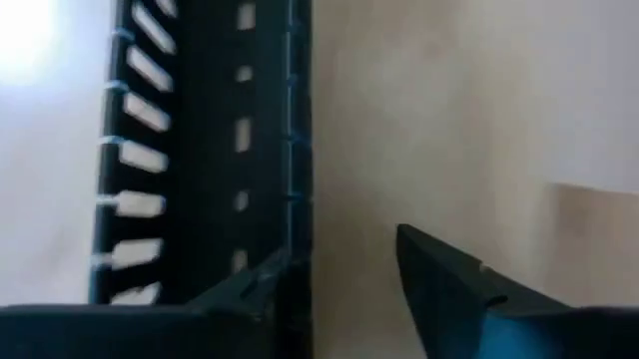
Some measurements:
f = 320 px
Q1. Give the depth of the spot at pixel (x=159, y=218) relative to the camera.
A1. 115 mm

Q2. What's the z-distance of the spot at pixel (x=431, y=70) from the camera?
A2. 124 mm

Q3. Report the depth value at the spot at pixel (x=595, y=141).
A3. 115 mm

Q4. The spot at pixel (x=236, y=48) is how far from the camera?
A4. 125 mm

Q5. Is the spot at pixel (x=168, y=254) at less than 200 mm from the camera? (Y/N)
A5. Y

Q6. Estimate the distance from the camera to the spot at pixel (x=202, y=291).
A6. 113 mm

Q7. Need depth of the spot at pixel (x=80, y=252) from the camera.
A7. 128 mm

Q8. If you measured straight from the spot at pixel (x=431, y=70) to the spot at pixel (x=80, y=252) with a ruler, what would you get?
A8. 156 mm

